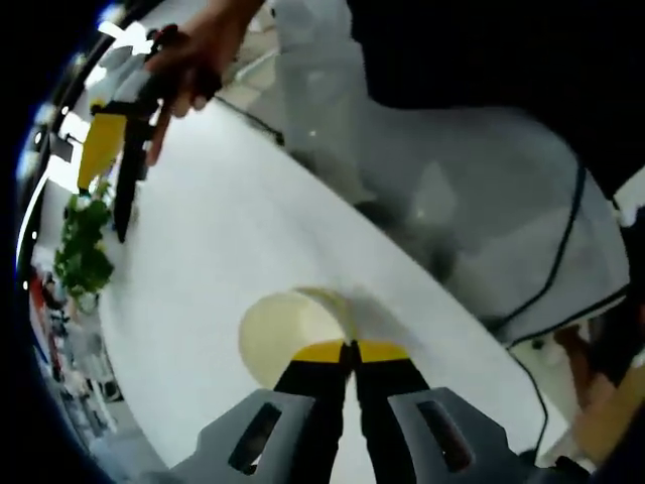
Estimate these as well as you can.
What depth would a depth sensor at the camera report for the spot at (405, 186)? around 220mm
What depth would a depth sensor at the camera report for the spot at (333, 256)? around 250mm
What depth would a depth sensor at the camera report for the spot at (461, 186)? around 171mm
